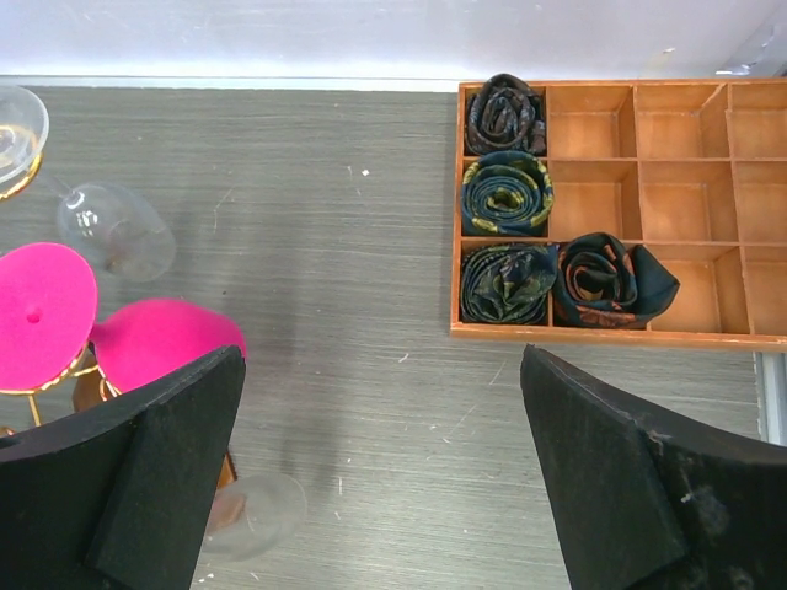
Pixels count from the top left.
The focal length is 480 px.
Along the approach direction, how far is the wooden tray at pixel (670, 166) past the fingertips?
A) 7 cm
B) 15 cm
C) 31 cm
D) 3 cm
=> C
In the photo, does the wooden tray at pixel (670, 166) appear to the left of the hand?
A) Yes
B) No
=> B
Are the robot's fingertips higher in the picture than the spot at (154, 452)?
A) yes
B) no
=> A
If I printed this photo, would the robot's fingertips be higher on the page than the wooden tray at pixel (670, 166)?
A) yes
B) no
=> B
